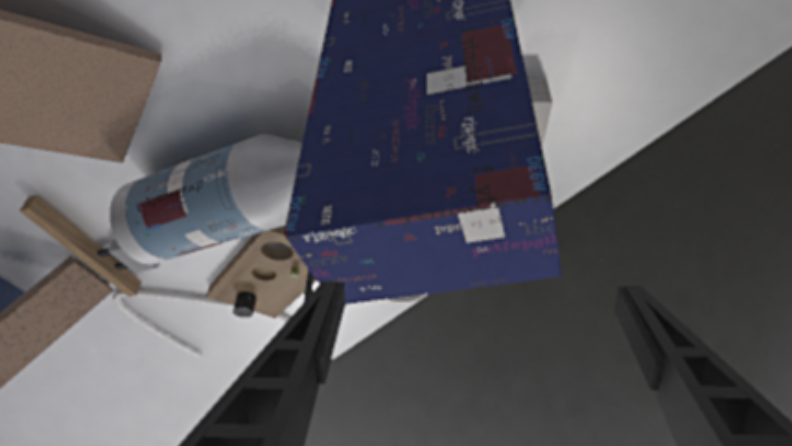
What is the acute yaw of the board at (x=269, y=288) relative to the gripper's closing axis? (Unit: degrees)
52 deg
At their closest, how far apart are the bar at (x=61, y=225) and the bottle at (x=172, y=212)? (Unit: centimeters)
9.5cm
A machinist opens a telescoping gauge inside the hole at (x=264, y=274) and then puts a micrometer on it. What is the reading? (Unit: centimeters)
2.3cm
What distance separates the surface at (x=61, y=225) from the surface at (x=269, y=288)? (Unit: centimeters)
18.4cm
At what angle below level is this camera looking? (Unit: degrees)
38 deg
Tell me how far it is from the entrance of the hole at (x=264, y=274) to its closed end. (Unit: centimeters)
0.6cm
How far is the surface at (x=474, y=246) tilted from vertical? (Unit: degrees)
90 deg
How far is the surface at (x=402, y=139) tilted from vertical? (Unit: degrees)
0 deg
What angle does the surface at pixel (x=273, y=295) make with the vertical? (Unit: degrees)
90 deg
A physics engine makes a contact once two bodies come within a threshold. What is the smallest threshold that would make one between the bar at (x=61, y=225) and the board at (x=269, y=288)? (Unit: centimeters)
6.4cm
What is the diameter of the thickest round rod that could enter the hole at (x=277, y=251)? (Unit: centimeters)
2.9cm
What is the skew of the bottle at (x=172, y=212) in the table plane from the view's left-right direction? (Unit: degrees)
26 deg
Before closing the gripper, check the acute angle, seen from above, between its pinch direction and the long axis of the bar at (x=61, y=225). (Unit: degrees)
75 deg
